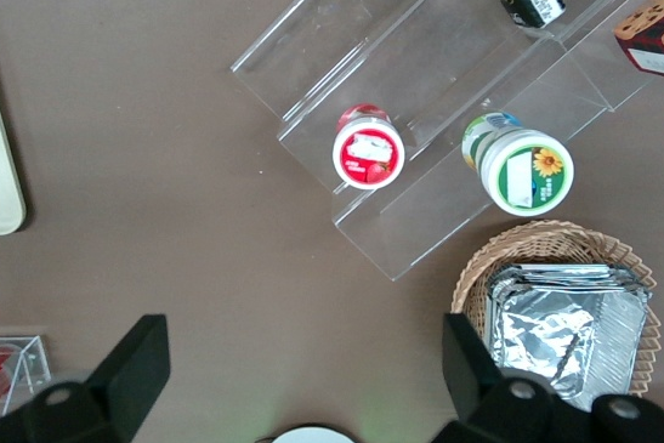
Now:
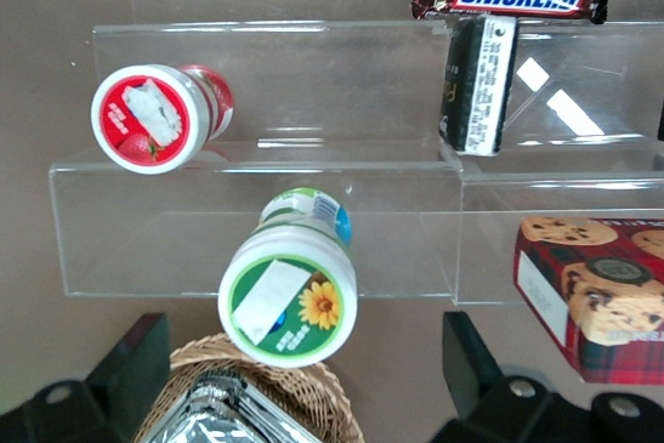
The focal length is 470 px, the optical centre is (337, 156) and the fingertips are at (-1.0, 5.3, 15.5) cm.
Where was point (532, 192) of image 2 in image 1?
[605, 9]
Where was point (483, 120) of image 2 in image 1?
out of view
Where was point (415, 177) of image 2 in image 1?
[530, 62]
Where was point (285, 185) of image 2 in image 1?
[453, 132]
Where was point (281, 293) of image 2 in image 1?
[523, 172]
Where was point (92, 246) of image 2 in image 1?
[386, 245]
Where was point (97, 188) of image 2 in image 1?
[366, 213]
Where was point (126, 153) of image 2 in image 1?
[373, 180]
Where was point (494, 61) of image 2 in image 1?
out of view
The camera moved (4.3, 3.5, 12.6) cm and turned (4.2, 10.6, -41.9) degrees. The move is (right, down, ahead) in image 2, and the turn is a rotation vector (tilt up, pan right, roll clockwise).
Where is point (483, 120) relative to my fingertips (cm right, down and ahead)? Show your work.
Same point in image 1: out of view, so can't triangulate
Estimated depth: about 25.7 cm
Right of the camera = (x - centre x) * depth / focal length = (483 - 337) * 25.7 / 470 = 8.0 cm
Down from the camera = (y - centre y) * depth / focal length = (120 - 156) * 25.7 / 470 = -2.0 cm
From the fingertips = (right, down, depth) - fingertips = (8.0, -2.0, 25.7) - (-1.0, 5.3, 15.5) = (9.0, -7.3, 10.2) cm
Between the fingers? no
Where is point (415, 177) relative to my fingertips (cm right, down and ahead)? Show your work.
Same point in image 1: (530, 62)
Lens distortion: small
With the camera's turn undone = (530, 62) rotated by (-4.2, -10.6, 41.9) degrees = (442, 213)
Disparity in y = 213 - 177 = 36 px
Pixels from centre = 213 - 156 = 57 px
Depth = (focal length * move down - pixels from centre * move ahead) / disparity = (470 * 3.5 - 57 * 12.6) / 36 = (1645 - 718.2) / 36 = 926.8 / 36 = 25.7 cm
Right of the camera = (x - centre x) * depth / focal length = (415 - 337) * 25.7 / 470 = 4.3 cm
Down from the camera = (y - centre y) * depth / focal length = (177 - 156) * 25.7 / 470 = 1.1 cm
From the fingertips = (right, down, depth) - fingertips = (4.3, 1.1, 25.7) - (-1.0, 5.3, 15.5) = (5.3, -4.2, 10.2) cm
Between the fingers? no
